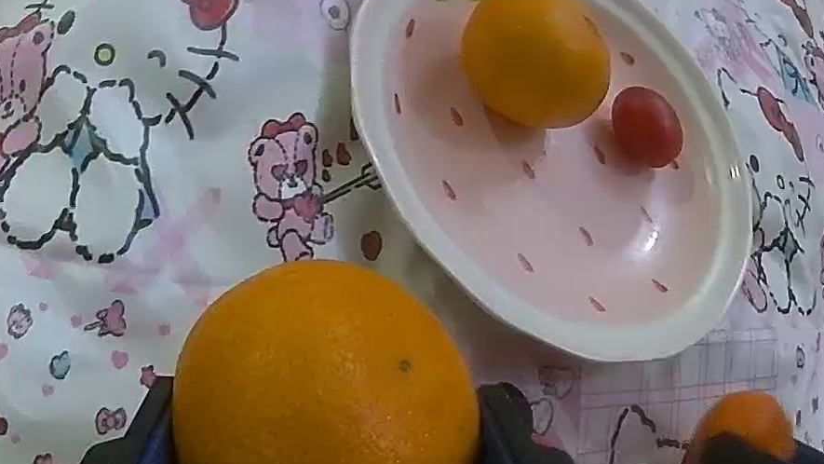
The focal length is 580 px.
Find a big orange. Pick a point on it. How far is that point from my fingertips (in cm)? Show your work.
Where the fingertips would meet: pixel (326, 397), depth: about 13.1 cm
Big orange: pixel (326, 413), depth: about 8.8 cm
Ahead = object depth - fingertip depth = 8.8 - 13.1 = -4.3 cm
Right of the fingertips: about 0.0 cm
Down from the fingertips: about -0.9 cm
Straight-line distance = sqrt(ahead^2 + right^2 + down^2) = sqrt((-4.3)^2 + 0.0^2 + (-0.9)^2) = 4.4 cm
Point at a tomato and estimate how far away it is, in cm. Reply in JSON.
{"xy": [647, 127], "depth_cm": 22.1}
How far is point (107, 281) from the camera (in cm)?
16.6
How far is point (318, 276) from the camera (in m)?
0.106
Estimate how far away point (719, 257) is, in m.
0.209
